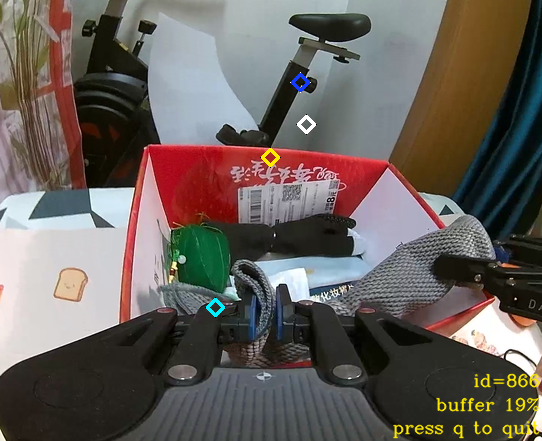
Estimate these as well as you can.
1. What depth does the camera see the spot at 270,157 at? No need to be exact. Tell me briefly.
I'd say 30cm.
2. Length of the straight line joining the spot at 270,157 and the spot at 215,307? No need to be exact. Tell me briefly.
Somewhere around 23cm.
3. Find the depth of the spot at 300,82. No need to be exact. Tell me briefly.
Depth: 79cm.
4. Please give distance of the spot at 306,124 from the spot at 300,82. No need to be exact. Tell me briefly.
Roughly 42cm.
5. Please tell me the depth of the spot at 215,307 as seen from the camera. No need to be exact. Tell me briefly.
Around 10cm.
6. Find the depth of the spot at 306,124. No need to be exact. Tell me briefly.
It's 121cm away.
